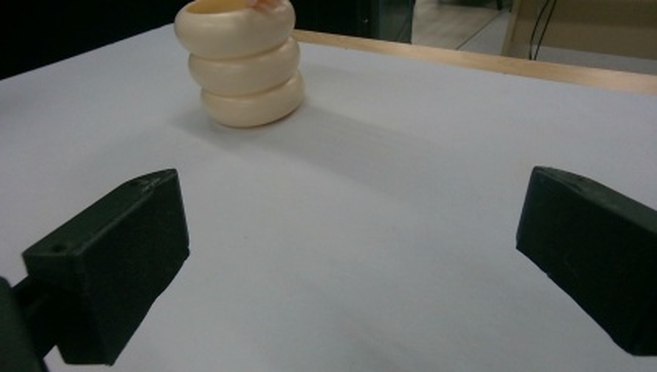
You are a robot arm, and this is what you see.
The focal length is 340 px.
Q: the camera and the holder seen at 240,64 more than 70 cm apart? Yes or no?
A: No.
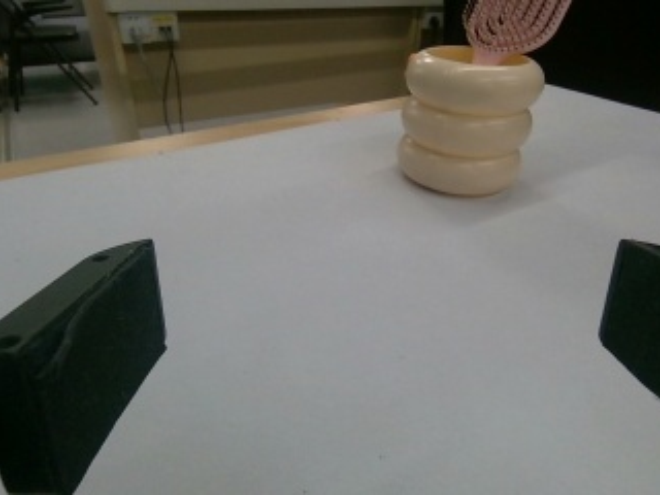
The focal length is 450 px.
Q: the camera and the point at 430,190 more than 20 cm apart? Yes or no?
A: Yes.
